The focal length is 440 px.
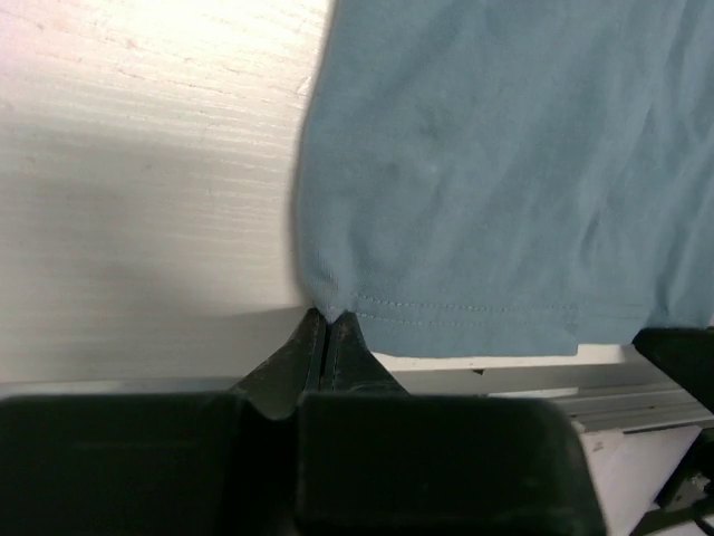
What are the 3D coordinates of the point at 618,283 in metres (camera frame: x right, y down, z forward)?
(0.127, 0.005, 0.204)

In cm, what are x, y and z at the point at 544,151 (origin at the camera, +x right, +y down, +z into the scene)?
(7.2, -4.4, 15.9)

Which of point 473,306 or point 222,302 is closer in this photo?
point 222,302

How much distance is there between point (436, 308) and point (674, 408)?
23.7 cm

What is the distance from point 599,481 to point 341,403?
0.318 metres

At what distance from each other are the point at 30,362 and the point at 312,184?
9.4cm

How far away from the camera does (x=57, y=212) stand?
11.0cm

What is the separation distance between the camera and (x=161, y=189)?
0.386ft

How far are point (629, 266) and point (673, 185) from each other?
4.0 centimetres

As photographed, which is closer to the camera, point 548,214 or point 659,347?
point 548,214

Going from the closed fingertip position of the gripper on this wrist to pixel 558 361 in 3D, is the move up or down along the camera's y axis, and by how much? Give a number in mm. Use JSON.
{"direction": "down", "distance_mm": 29}

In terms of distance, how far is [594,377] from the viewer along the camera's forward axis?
245 millimetres

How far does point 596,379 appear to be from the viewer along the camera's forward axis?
246mm

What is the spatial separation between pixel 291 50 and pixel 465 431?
113 millimetres

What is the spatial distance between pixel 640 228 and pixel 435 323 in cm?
11.2

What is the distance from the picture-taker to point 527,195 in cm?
16.3

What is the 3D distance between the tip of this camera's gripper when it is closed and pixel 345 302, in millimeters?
9

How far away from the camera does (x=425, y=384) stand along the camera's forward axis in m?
0.195

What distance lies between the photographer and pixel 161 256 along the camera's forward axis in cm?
12.4

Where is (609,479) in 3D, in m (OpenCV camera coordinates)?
(0.171, 0.136, 0.283)

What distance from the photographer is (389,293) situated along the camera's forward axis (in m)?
0.151

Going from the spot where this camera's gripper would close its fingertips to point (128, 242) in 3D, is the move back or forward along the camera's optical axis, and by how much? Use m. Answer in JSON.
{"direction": "back", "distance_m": 0.030}

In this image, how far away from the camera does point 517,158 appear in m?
0.155

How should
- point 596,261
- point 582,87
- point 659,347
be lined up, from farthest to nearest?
point 659,347
point 596,261
point 582,87

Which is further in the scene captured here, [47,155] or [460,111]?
[460,111]

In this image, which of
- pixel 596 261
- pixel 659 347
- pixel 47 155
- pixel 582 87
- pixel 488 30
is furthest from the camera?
pixel 659 347

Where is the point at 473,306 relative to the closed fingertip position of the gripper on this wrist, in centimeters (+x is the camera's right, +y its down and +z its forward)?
(5.4, -0.3, 2.1)
